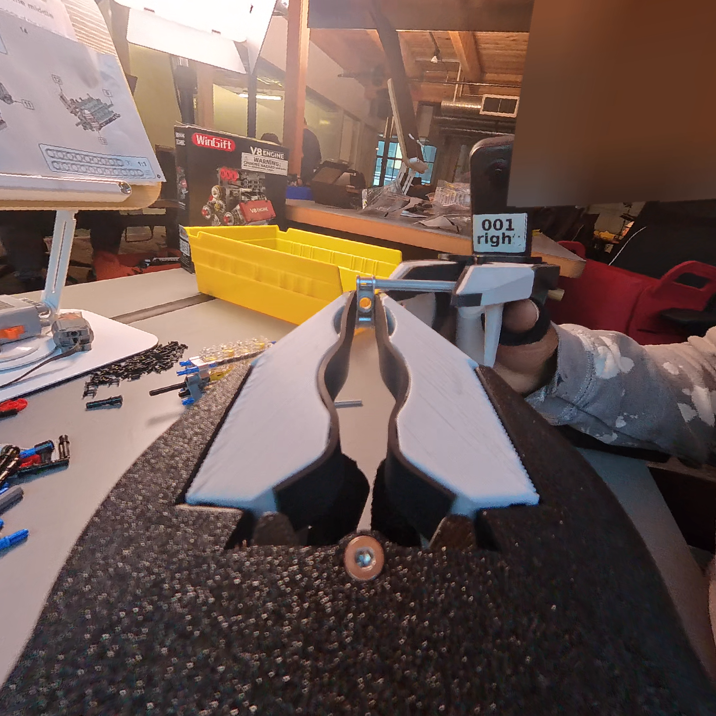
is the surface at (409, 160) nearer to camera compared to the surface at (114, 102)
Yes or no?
no
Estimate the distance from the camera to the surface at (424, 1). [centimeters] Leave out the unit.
340.6
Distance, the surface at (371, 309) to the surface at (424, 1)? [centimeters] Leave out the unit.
500.1
